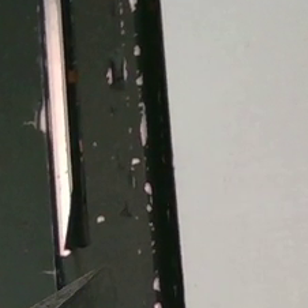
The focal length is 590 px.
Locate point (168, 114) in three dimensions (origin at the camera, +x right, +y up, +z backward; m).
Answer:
(0.010, 0.023, -0.349)

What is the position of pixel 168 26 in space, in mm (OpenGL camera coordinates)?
(10, 73, -352)

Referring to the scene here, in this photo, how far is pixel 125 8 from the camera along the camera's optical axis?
0.363 metres

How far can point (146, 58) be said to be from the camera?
35.8 cm

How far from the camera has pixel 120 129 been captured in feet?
1.152

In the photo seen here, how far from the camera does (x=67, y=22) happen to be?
1.245ft

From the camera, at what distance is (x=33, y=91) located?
0.374 metres

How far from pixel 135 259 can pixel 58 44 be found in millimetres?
138

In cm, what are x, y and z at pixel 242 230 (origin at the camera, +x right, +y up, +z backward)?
(4.8, -4.2, -31.5)

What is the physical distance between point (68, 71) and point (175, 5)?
0.076 meters

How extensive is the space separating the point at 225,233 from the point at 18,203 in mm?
127

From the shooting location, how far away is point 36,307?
118 mm

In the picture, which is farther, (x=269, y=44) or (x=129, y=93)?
(x=129, y=93)

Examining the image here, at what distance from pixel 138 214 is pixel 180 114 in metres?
0.062

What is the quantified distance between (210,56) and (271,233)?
0.348 feet

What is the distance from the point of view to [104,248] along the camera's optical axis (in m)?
0.343

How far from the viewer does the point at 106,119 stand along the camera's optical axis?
356 mm

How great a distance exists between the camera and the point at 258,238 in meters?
0.311
